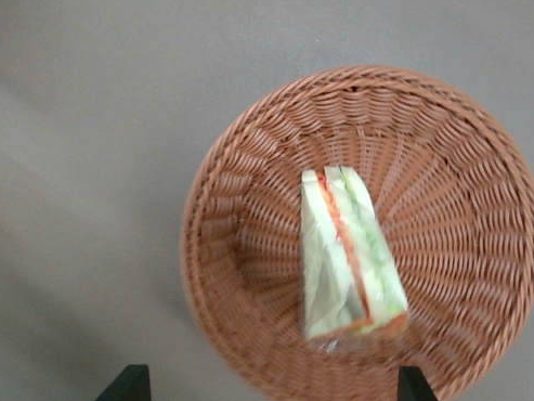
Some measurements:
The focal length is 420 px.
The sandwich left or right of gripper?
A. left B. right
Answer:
B
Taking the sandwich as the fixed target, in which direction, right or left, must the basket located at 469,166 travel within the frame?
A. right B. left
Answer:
B
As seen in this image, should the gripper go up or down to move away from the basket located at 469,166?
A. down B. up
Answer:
A
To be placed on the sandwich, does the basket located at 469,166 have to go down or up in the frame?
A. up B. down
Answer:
B
